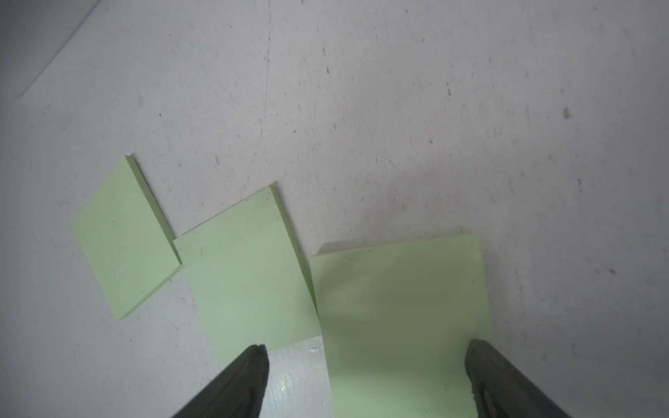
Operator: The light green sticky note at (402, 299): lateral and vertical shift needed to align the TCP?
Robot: right by 20 millimetres, up by 14 millimetres
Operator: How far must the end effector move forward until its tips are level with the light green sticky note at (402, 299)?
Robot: 13 millimetres
